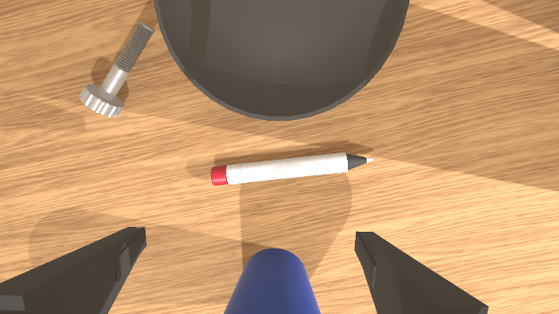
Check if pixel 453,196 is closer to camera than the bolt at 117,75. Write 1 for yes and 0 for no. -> 0
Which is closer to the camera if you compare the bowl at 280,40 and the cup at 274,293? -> The cup is closer.
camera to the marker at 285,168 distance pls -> It's roughly 23.9 centimeters from the lens.
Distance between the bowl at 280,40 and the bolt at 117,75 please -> My estimate is 12.0 centimeters.
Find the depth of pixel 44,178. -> Roughly 25.9 centimeters.
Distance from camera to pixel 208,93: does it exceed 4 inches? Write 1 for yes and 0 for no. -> 1
